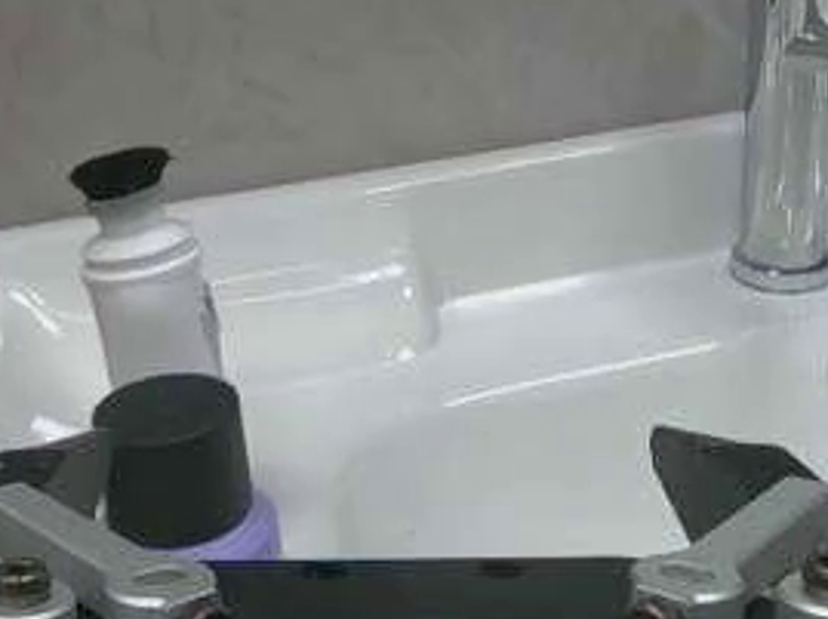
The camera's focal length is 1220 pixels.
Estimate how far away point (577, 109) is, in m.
0.636
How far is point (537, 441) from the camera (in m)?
0.524
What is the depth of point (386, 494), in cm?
48.5
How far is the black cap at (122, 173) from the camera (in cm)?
38.1
